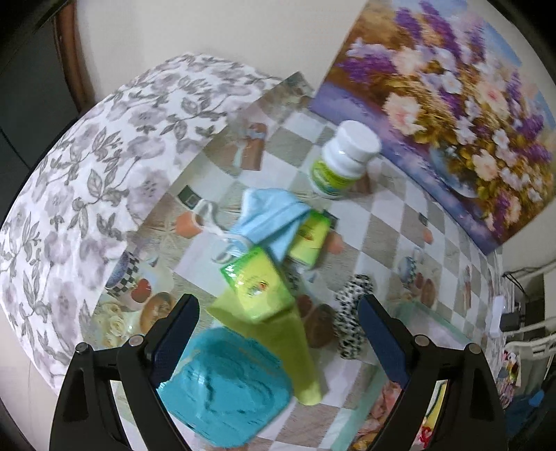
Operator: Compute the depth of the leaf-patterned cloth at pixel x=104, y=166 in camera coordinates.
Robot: 0.222 m.
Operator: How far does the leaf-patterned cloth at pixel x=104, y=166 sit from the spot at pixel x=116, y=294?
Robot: 0.190 m.
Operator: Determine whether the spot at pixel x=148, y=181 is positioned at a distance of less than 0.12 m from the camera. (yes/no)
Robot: No.
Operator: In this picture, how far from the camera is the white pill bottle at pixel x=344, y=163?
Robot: 0.218 m.
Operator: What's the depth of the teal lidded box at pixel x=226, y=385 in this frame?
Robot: 0.110 m.
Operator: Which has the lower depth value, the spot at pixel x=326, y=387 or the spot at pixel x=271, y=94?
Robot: The spot at pixel x=326, y=387.
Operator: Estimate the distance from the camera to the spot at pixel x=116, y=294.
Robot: 0.173 m.
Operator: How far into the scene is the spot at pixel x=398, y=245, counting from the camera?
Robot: 0.292 m.
